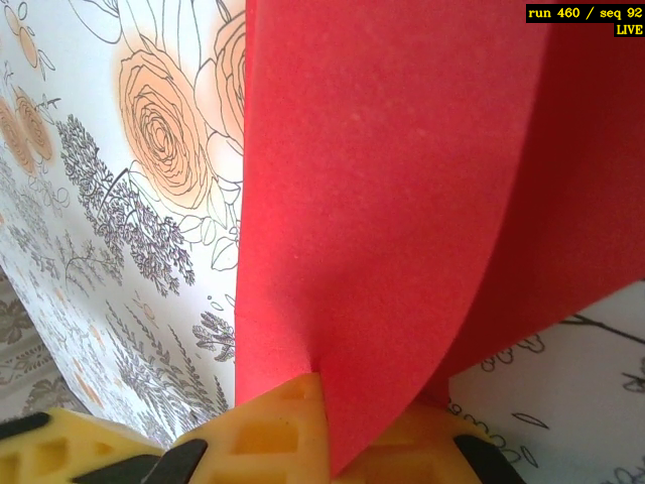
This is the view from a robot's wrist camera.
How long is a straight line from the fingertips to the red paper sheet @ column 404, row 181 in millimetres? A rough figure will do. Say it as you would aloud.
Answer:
sixty millimetres
